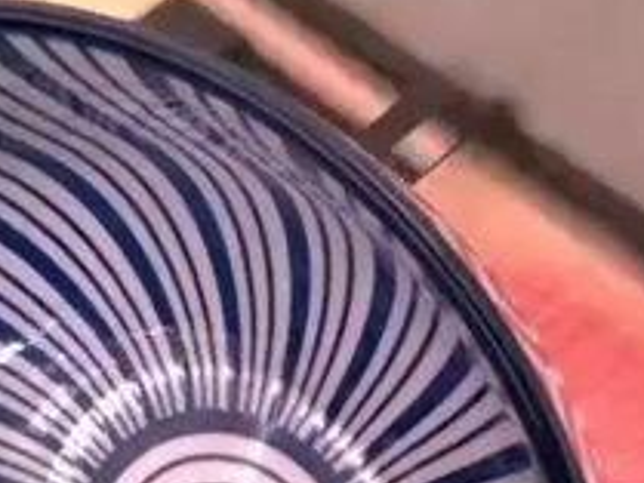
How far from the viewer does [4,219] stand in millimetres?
150

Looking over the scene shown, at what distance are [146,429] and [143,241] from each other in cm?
2.8

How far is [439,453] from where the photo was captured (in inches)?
5.12

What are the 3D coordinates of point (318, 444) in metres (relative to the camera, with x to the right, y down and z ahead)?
(0.000, 0.029, 0.143)

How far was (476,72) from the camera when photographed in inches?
61.17

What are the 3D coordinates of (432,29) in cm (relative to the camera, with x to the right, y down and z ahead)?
(18.3, -33.3, 162.4)

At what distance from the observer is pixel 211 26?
55.1 cm

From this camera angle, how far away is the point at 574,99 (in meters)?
1.484

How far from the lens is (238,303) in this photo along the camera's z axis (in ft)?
0.474

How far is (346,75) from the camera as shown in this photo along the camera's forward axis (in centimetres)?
53.1

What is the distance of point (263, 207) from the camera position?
13.9cm

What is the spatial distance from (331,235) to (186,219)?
2.1 centimetres

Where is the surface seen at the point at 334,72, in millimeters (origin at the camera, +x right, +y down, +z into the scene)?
(9, -85, 530)

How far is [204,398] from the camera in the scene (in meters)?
0.149
